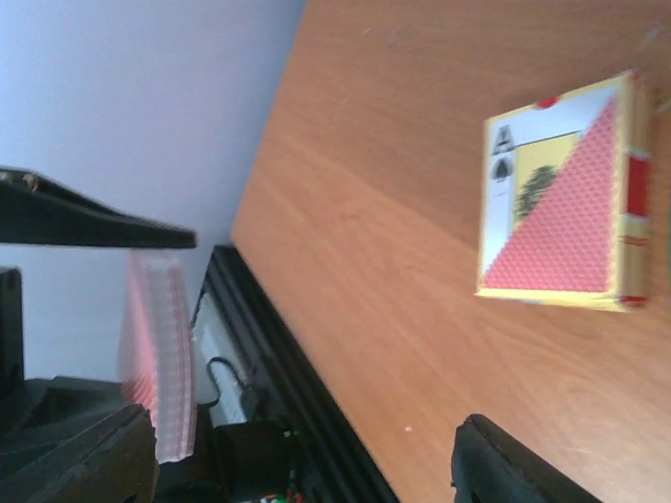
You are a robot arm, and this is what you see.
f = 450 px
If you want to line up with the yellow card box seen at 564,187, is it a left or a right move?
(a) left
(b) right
(b)

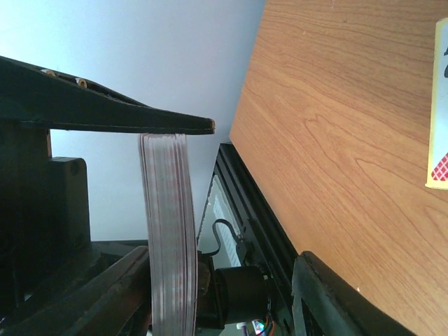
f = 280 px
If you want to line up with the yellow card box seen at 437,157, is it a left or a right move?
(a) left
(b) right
(b)

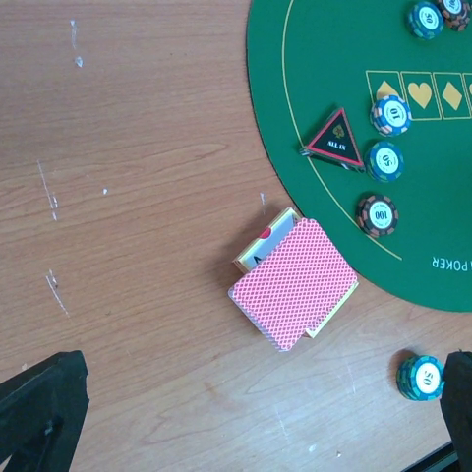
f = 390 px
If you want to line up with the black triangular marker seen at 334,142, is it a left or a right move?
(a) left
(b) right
(b)

